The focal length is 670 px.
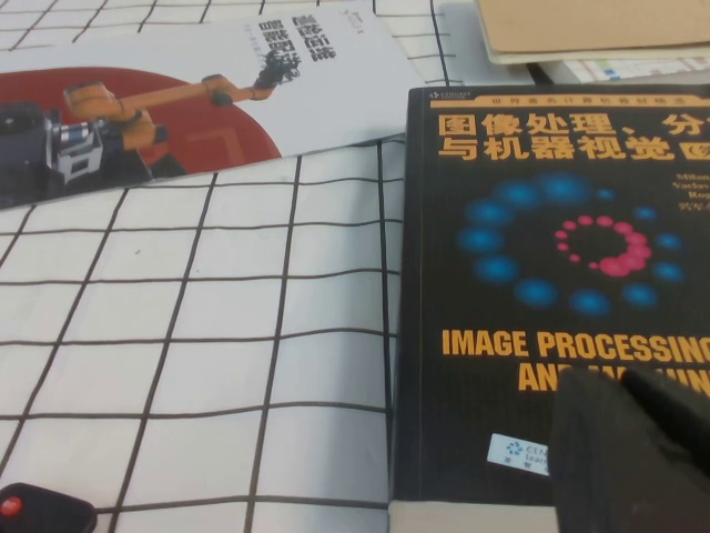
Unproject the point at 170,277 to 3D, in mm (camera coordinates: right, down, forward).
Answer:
(-85, 1, 322)

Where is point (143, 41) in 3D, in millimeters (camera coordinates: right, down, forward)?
(-156, -179, 519)

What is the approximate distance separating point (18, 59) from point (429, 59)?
1.002 ft

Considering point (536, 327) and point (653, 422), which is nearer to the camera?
point (653, 422)

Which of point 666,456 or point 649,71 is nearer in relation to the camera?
point 666,456

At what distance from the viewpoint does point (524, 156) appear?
0.33 meters

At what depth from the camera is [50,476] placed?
243 mm

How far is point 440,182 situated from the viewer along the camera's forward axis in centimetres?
31.3

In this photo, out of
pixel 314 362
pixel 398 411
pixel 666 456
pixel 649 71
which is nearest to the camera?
pixel 666 456

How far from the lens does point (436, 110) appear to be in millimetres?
363

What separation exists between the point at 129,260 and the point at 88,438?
104 mm

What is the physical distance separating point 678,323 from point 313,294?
149mm

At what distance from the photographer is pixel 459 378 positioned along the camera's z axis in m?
0.23

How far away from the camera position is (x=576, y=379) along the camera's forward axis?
10.7 centimetres

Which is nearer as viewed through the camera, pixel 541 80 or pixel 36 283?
pixel 36 283

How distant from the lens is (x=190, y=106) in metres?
0.44

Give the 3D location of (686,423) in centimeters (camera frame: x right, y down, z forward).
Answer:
(4.6, 2.0, 9.3)

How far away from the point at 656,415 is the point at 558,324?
0.15 meters

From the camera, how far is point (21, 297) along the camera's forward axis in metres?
0.32

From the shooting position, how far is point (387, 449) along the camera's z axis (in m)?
0.24

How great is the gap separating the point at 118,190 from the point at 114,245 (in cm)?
5.0

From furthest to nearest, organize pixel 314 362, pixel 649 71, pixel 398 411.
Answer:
pixel 649 71 > pixel 314 362 > pixel 398 411

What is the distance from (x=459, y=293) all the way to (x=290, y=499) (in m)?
0.10
